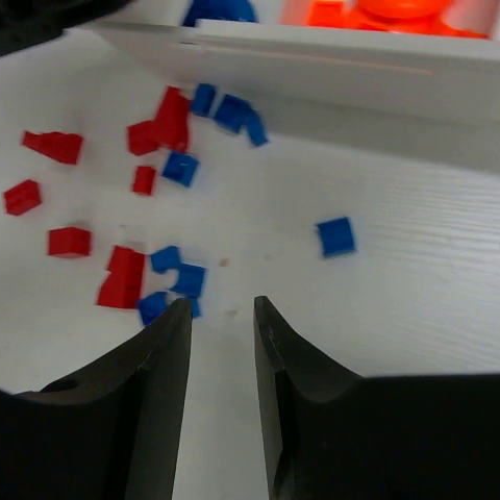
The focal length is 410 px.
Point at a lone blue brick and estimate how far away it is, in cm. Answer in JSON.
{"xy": [335, 235], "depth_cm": 19.4}
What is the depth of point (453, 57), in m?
0.131
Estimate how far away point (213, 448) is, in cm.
20.6
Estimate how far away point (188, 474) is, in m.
0.209
